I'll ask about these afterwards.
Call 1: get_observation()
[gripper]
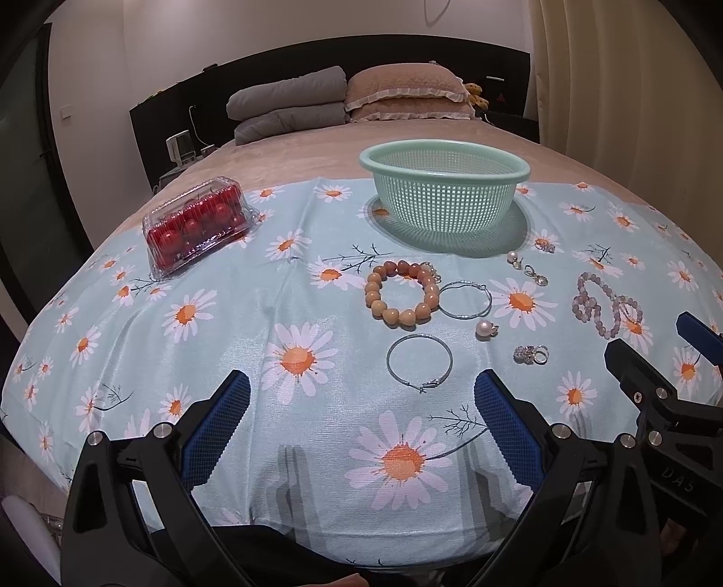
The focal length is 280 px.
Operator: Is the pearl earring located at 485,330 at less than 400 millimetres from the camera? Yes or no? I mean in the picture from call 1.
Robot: Yes
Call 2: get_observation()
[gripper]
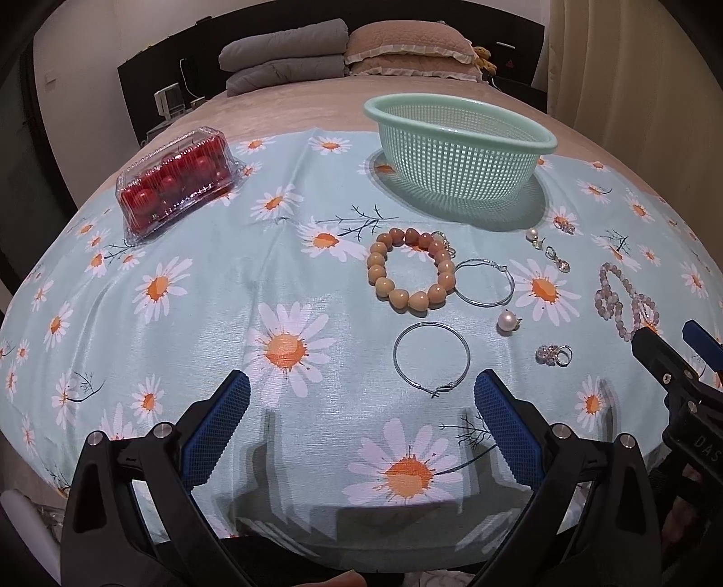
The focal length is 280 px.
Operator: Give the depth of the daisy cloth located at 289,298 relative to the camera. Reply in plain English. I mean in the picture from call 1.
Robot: That's 234 millimetres.
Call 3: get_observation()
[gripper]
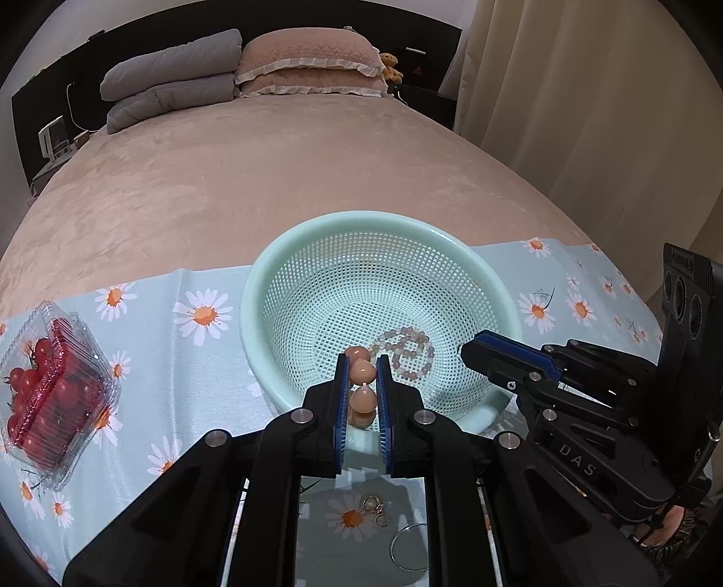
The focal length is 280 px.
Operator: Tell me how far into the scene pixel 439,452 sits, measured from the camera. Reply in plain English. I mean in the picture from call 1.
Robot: It's about 138 millimetres away.
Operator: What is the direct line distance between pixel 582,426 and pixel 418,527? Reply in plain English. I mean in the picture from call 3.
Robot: ~150 millimetres
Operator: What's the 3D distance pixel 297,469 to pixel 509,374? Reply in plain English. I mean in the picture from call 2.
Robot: Around 128 millimetres, point to point.
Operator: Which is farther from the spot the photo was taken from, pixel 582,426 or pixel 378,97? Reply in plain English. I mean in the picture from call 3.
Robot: Pixel 378,97 lies farther out.
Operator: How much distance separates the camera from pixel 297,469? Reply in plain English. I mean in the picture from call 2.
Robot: Roughly 118 millimetres from the viewpoint.
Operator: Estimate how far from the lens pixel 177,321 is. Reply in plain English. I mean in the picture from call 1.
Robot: 225 millimetres, roughly.
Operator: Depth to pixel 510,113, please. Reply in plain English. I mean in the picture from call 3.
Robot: It's about 1044 millimetres away.
